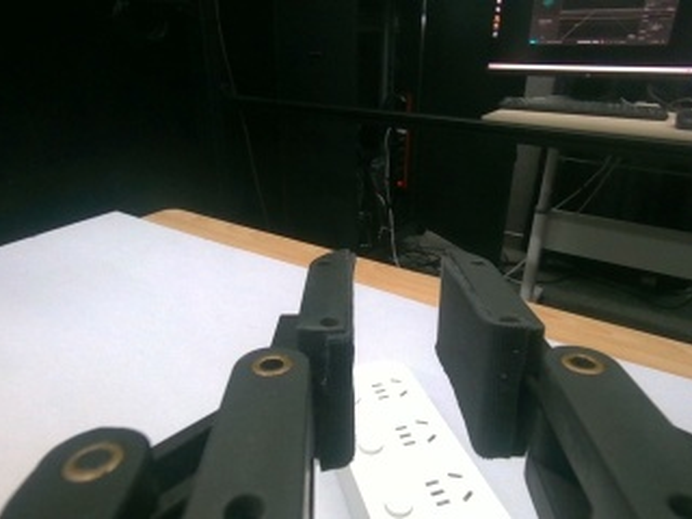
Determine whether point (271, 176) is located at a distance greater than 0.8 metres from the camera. yes
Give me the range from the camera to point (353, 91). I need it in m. 1.66
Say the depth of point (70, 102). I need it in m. 1.14
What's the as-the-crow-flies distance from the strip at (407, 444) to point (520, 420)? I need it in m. 0.22
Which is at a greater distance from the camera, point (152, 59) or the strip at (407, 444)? point (152, 59)
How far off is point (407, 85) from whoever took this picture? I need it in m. 2.18
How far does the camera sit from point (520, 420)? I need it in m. 0.08
